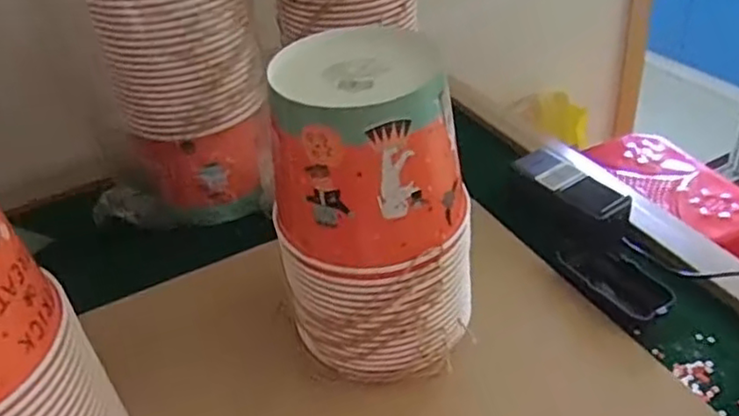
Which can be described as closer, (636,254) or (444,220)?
(444,220)

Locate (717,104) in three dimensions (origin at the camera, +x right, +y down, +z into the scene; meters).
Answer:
(1.070, -0.317, 2.031)

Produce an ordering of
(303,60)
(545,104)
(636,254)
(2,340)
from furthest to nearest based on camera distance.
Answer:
(545,104) > (636,254) > (303,60) > (2,340)

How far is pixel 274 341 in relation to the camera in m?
0.621

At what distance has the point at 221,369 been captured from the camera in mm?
614

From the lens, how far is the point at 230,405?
2.005ft

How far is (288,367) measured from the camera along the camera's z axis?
0.620 metres

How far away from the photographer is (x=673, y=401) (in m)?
0.525

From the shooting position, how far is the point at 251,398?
61.4 centimetres

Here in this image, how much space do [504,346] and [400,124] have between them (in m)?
0.239

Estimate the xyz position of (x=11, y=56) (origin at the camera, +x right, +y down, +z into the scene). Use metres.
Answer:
(-0.361, -0.153, 0.667)

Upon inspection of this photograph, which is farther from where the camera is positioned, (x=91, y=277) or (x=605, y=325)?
(x=91, y=277)

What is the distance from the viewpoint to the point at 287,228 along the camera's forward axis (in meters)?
0.531

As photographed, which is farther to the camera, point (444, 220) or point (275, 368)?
point (275, 368)

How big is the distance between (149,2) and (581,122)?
0.845 m

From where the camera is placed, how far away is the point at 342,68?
0.493m

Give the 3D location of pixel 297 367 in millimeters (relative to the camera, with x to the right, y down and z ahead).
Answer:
(-68, 149, 619)

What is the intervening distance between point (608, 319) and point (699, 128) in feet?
5.663

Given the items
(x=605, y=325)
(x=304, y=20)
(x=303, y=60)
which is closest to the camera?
(x=303, y=60)

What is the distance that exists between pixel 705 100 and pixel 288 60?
1.922m

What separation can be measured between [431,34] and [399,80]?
1.060 metres

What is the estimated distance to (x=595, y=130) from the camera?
146.5cm

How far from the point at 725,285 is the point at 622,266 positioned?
91 millimetres
